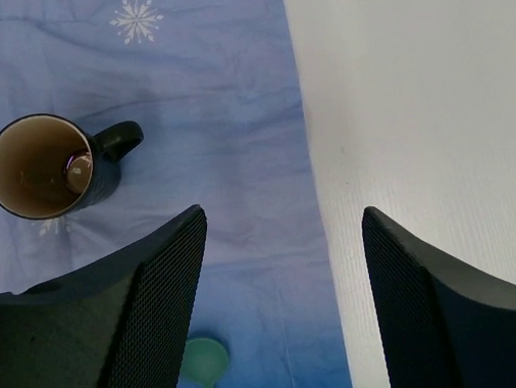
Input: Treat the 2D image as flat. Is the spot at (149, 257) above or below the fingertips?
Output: below
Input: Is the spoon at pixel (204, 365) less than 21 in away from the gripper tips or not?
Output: yep
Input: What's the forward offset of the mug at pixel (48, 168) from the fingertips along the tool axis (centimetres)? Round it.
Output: 11
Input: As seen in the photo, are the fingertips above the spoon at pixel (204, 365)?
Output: yep
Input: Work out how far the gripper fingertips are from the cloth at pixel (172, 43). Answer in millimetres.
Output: 247
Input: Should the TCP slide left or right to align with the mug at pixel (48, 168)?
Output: left
